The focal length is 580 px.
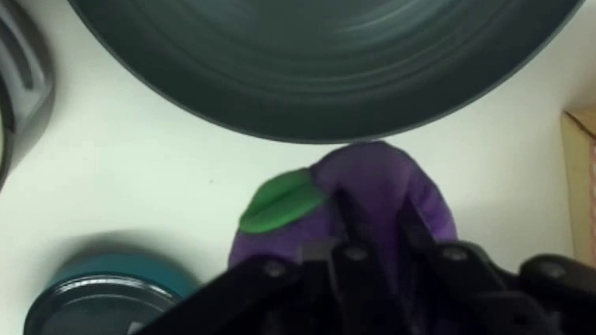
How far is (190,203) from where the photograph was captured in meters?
0.328

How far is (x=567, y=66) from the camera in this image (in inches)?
11.96

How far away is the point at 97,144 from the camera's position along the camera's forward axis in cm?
30.9

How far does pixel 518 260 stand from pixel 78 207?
0.260 m

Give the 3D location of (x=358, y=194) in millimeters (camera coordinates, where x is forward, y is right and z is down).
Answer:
(165, 17, 8)

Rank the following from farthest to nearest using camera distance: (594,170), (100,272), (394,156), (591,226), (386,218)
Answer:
1. (100,272)
2. (591,226)
3. (594,170)
4. (394,156)
5. (386,218)

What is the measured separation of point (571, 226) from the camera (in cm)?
34.2

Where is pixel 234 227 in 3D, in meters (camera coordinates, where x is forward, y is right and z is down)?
(0.336, -0.037, 0.035)

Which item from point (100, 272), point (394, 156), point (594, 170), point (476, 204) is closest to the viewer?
point (394, 156)

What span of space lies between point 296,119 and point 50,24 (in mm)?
131

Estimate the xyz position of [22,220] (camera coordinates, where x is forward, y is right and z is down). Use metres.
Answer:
(0.327, -0.159, 0.031)

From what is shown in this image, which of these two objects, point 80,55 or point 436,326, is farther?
point 80,55

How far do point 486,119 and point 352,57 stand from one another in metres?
0.083

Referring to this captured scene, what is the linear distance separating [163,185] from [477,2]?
18.8cm

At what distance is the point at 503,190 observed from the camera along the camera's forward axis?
13.16 inches

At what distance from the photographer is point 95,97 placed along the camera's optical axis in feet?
0.976

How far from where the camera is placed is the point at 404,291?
143mm

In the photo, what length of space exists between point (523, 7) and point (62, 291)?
0.273 metres

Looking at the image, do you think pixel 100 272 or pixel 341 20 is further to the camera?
pixel 100 272

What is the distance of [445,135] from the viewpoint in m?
0.318

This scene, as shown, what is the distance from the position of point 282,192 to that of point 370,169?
2.7cm

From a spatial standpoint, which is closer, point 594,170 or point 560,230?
point 594,170

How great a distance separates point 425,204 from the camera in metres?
0.168
